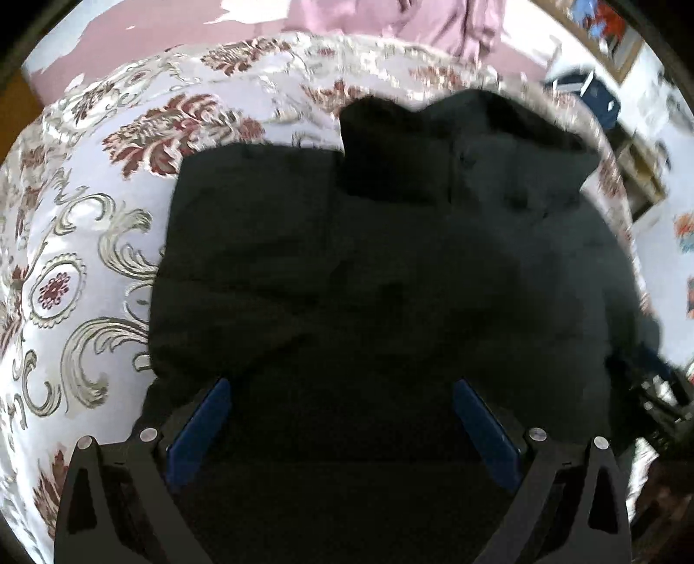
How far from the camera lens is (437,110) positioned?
0.514ft

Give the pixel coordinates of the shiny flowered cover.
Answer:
(87, 242)

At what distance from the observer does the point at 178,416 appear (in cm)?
7.7

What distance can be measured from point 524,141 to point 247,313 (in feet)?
0.79

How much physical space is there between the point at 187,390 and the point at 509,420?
0.476ft

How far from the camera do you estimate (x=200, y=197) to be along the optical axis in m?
0.15

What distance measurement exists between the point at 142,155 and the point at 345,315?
0.25 metres

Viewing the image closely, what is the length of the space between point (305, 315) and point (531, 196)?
20.7 centimetres

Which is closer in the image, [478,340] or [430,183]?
[478,340]

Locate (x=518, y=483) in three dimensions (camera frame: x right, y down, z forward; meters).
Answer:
(0.050, 0.052, 0.050)

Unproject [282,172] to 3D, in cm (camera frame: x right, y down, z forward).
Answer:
(-4.3, -9.2, 17.3)

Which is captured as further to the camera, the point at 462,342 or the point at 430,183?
the point at 430,183

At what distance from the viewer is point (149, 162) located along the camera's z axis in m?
0.18

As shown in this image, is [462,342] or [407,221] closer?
[462,342]

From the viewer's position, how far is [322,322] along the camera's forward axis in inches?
5.59

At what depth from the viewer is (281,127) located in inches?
9.47

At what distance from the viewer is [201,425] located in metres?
0.08

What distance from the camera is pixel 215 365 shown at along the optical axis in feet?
0.40

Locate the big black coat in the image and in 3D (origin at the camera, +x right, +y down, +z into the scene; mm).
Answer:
[382, 277], at (23, -13, 155)
